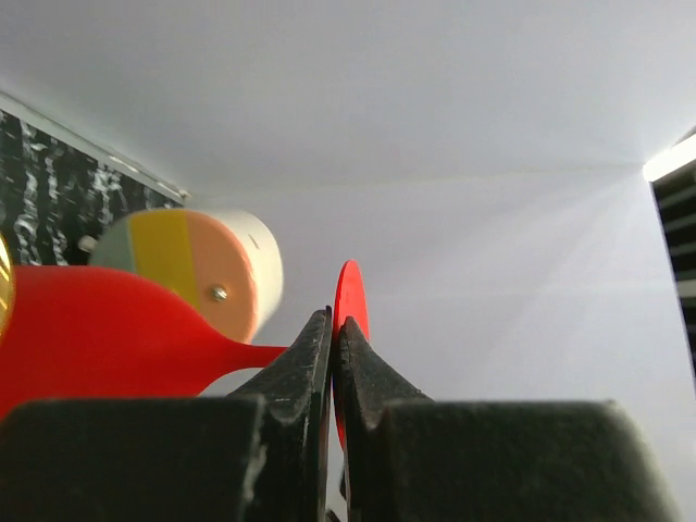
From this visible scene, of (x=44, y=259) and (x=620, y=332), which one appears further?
(x=620, y=332)

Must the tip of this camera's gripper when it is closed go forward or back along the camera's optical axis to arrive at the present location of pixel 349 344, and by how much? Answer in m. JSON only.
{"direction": "back", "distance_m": 0.042}

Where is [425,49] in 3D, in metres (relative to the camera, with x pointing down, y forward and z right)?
(-0.255, 0.503, 0.102)

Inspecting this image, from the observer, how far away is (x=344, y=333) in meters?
0.118

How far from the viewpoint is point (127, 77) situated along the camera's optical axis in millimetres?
517

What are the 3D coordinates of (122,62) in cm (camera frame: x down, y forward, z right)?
(-23.3, 48.8, -25.3)

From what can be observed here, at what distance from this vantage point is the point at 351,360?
0.096 metres

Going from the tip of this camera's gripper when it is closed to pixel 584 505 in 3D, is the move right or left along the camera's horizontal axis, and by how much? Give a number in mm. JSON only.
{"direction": "right", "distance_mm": 18}

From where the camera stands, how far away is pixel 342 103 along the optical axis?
24.23 inches

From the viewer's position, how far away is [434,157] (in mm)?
793

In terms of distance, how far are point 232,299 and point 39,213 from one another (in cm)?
26.4

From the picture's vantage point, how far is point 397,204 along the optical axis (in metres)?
0.900

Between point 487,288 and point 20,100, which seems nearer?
point 20,100

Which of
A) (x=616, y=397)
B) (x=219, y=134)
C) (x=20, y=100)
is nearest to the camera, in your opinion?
(x=20, y=100)

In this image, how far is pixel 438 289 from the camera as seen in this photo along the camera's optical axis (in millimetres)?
850

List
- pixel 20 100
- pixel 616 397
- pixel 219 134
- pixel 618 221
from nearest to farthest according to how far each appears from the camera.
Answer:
pixel 20 100, pixel 219 134, pixel 616 397, pixel 618 221

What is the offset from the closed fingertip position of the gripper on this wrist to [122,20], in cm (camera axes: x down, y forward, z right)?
(-26.4, 27.4, -21.7)

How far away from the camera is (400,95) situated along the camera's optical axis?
597 millimetres

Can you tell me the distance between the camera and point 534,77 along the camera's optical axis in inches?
22.20

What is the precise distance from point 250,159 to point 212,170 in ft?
0.315

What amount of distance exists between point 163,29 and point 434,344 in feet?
2.199

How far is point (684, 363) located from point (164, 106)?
961 millimetres

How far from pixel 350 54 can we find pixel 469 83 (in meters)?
0.175

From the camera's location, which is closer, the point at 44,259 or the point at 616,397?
the point at 44,259

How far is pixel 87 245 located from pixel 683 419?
1.011 metres

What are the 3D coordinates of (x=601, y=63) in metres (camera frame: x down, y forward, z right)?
(-0.257, 0.539, 0.336)

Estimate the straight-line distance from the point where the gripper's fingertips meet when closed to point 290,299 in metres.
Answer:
0.765
